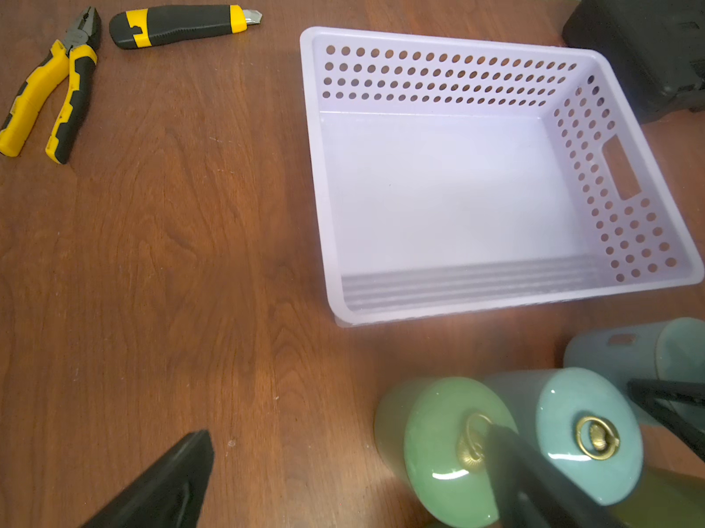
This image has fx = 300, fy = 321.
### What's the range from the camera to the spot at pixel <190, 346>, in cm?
24.8cm

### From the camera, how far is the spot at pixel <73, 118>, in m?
0.280m

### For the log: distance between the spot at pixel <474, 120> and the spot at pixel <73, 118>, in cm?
43.3cm

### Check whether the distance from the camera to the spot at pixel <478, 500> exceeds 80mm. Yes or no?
yes

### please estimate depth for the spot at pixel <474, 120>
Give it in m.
0.385m

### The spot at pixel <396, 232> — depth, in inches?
12.4in

